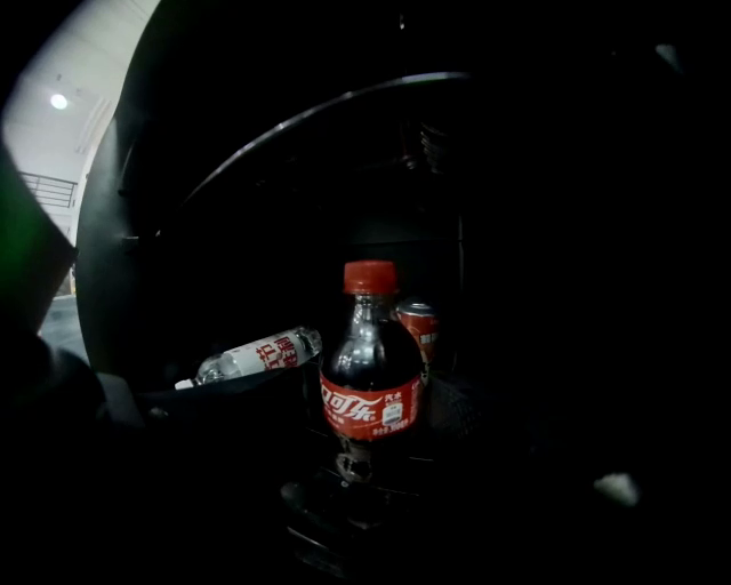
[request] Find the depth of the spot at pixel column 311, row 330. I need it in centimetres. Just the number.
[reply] 29.2
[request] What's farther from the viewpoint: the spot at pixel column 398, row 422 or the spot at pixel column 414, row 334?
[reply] spot at pixel column 414, row 334
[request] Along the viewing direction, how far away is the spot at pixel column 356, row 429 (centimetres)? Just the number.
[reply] 7.3
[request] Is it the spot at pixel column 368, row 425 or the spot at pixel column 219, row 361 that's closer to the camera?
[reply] spot at pixel column 368, row 425
